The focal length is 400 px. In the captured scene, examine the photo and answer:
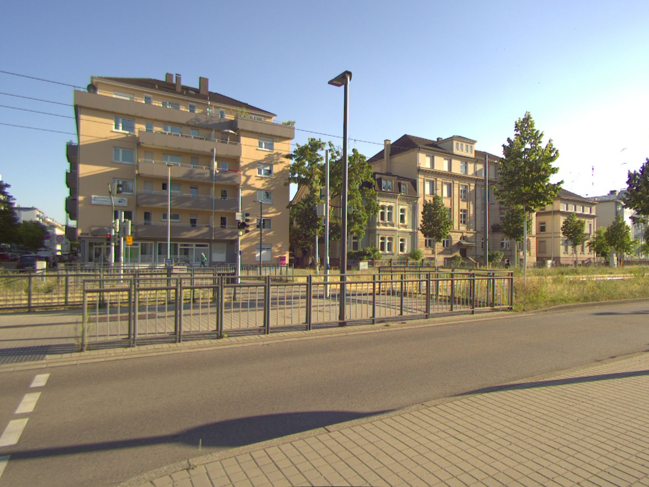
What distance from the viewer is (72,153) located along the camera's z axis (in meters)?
43.2

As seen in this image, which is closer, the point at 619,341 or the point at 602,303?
the point at 619,341

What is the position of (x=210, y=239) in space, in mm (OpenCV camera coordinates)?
(-11698, -415, 41629)

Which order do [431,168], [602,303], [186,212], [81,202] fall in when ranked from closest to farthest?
[602,303]
[81,202]
[186,212]
[431,168]

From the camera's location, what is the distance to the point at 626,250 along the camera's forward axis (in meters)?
75.7

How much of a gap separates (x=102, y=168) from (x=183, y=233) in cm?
882

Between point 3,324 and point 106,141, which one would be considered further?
point 106,141

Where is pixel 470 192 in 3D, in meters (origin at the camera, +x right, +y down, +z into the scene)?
(22.80, -7.53, 61.50)

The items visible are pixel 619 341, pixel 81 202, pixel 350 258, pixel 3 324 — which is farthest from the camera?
pixel 350 258

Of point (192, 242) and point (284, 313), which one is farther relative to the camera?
point (192, 242)

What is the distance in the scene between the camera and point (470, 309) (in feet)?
30.5

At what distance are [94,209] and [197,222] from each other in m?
8.94

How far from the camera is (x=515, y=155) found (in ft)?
42.2

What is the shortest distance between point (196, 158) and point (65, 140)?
46.7ft

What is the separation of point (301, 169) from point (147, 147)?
15.6 m

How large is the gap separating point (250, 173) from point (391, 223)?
775 inches

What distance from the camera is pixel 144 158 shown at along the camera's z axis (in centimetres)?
3867

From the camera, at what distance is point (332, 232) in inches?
1717

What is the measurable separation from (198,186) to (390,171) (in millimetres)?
30156

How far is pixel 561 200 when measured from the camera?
244 ft

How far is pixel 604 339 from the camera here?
6693mm

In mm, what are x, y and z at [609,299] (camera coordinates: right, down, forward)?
(8530, 1612, 11655)

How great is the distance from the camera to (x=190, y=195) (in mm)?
39096
